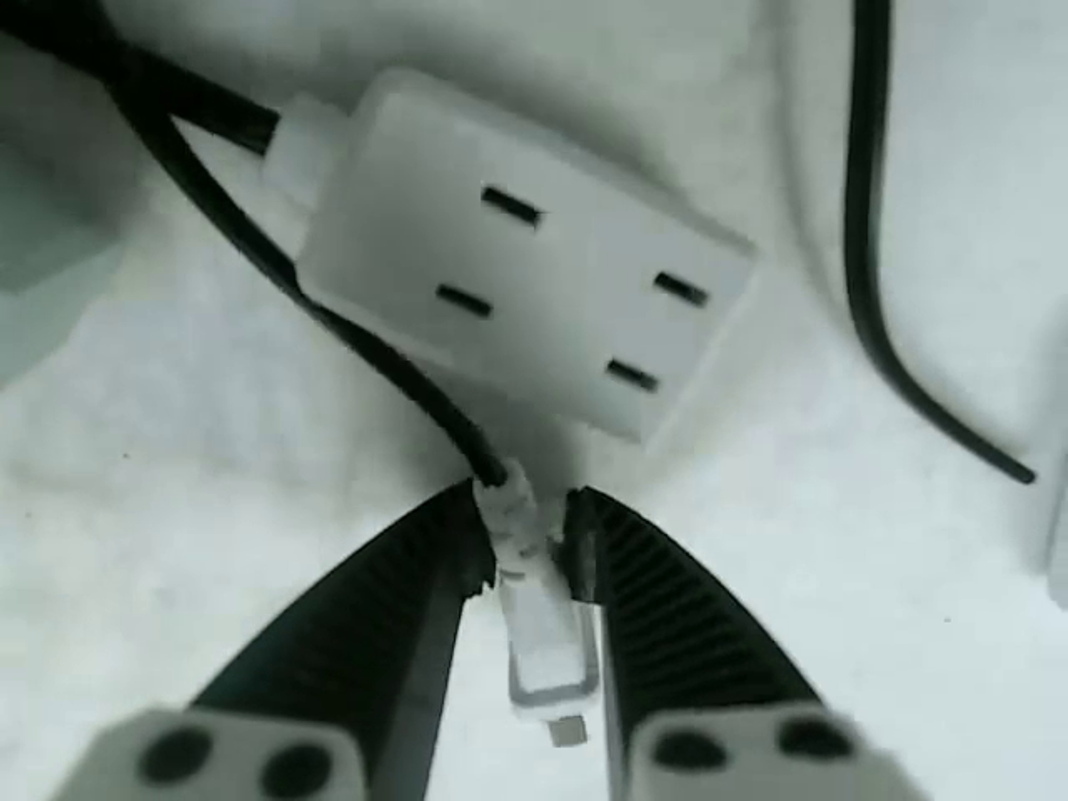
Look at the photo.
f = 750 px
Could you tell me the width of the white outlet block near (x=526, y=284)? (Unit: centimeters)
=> 3.2 cm or so.
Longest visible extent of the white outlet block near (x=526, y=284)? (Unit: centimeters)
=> I make the white outlet block near (x=526, y=284) about 5.4 cm.
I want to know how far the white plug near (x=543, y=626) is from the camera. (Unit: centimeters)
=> Close to 12.5 cm.
